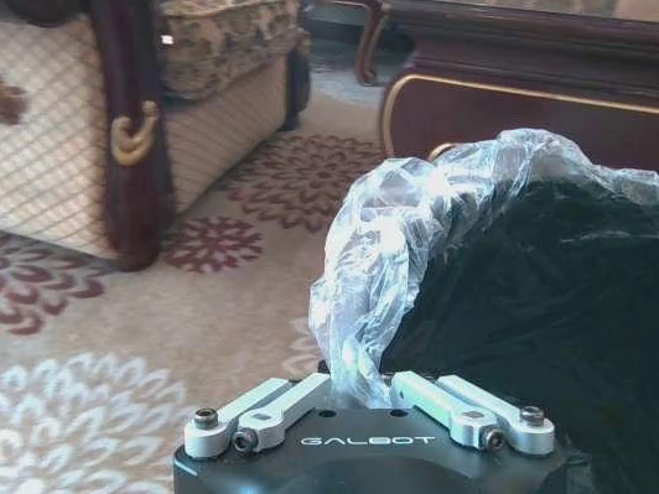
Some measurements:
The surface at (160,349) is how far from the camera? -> 80.8 cm
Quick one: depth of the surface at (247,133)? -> 132.2 cm
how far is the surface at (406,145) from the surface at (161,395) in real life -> 55.0 cm
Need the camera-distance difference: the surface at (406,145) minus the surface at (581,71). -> 14.0 cm
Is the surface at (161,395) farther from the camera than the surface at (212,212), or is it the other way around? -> the surface at (212,212)
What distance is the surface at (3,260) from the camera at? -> 97.7 cm
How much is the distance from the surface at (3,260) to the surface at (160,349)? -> 44.0 cm
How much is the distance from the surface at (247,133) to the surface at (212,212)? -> 26.8 cm
